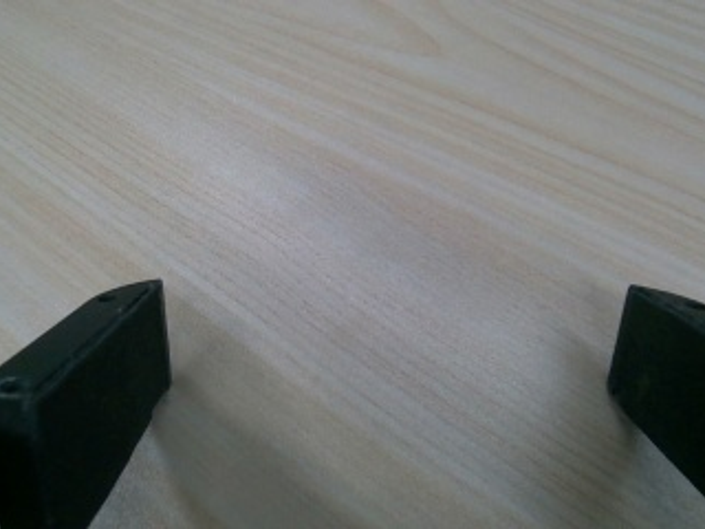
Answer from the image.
[INFO] camera-to-spot at (x=40, y=232) distance (cm): 11
[INFO] the spot at (x=157, y=276) camera depth (cm): 11
[INFO] the spot at (x=377, y=441) distance from viewpoint (cm): 9
[INFO] lens-to-spot at (x=232, y=111) distance (cm): 13
[INFO] measured depth of the spot at (x=556, y=483) (cm): 9
[INFO] distance from camera to the spot at (x=662, y=406) (cm): 8
[INFO] the spot at (x=232, y=111) ↔ the spot at (x=662, y=406) distance (cm): 12
